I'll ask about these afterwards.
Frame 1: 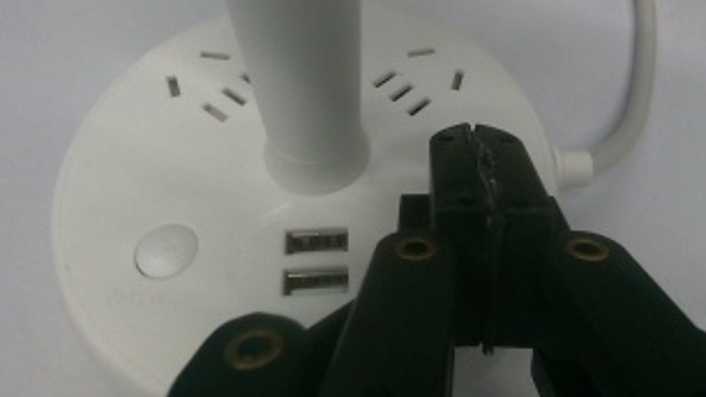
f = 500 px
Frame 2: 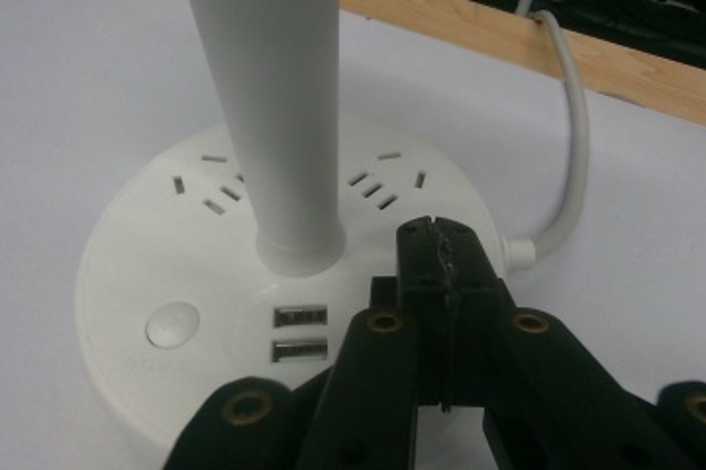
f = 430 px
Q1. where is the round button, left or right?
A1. left

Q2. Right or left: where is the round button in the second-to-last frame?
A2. left

